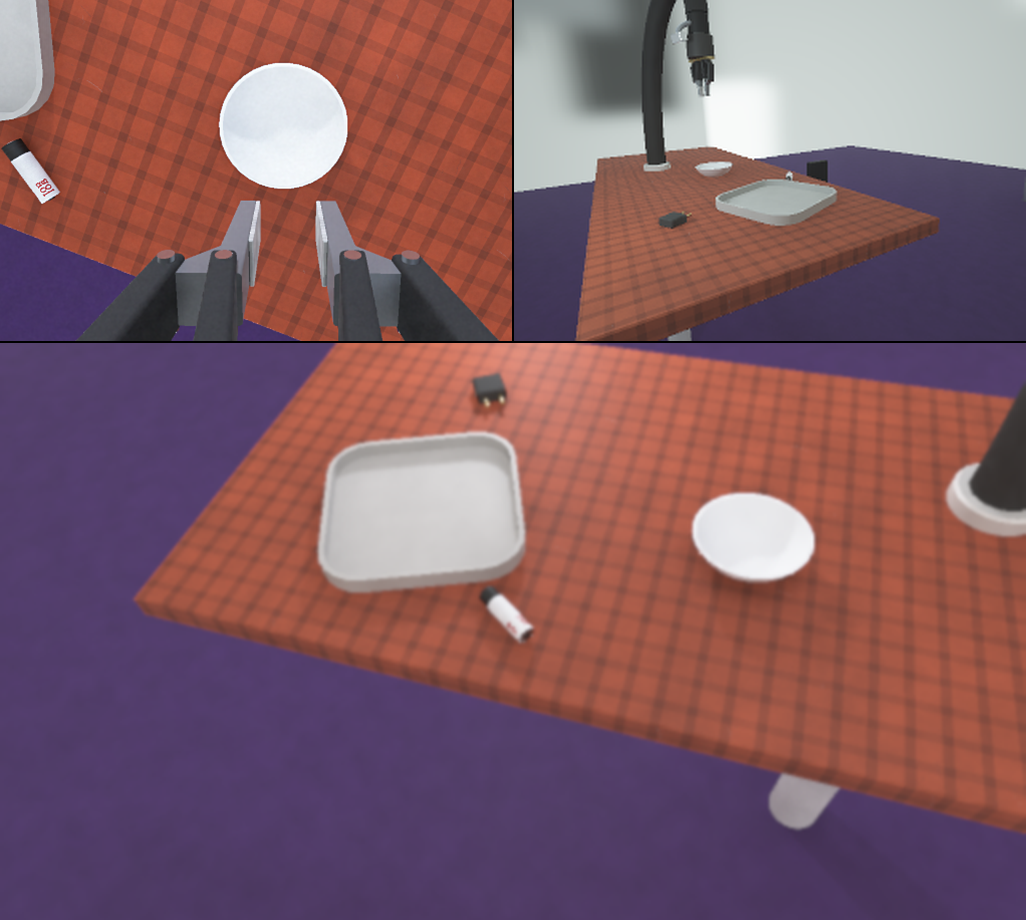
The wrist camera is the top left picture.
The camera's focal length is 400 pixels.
Prompt: How much does the wrist need to advance for the fingertips to be even with the battery at (30, 171), in inches? A rough figure will do.
Response: Counting only the direction the gripper points, the battery at (30, 171) is ahead of the jaw tips by 9 inches.

Prompt: Are the gripper fingertips closer than 20 inches to the bowl at (283, 125)?
Response: Yes.

Prompt: Which side of the fingers is the battery at (30, 171) on, and how far over, in inches? A rough figure will do.
Response: I need to move sideways to line up with the battery at (30, 171), and the move is 10 inches left.

